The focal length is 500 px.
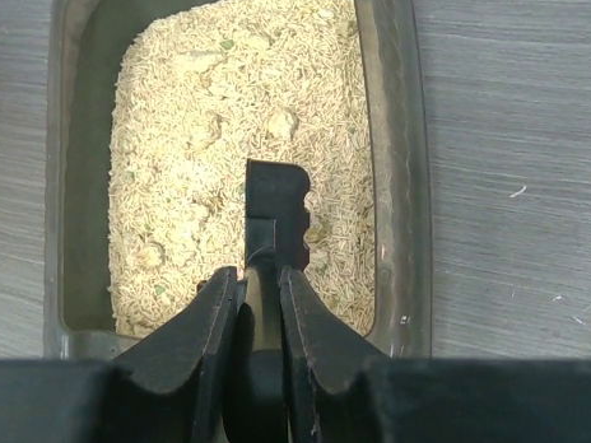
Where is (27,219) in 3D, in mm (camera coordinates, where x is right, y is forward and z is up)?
(-245, 442, 2)

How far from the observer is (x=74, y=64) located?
1.155ft

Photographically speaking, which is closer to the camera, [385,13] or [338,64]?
[385,13]

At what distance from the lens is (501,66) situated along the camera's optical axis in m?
0.361

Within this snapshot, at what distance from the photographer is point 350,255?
354 mm

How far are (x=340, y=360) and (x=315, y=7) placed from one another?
0.362 meters

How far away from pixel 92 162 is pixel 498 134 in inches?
11.94

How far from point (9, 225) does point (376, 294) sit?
14.00 inches

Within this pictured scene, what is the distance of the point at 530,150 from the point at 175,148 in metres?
0.257

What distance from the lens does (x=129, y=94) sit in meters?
0.409

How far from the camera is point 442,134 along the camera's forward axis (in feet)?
1.194

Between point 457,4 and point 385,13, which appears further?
point 457,4

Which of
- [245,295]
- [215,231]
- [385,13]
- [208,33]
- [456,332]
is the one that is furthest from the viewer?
[208,33]

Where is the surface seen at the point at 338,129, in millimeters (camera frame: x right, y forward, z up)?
(31, 366, 67)

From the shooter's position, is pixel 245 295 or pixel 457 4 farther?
pixel 457 4

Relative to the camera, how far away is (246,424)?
9.8 cm

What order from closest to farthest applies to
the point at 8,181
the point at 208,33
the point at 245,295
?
the point at 245,295 → the point at 208,33 → the point at 8,181

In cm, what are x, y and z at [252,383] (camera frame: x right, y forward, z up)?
(-0.9, 10.0, -3.2)

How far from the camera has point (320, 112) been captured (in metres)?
0.370

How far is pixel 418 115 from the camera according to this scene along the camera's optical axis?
30.2 centimetres

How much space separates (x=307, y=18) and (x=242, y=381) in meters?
0.344

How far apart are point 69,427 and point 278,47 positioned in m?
0.383

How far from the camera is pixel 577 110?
0.344m
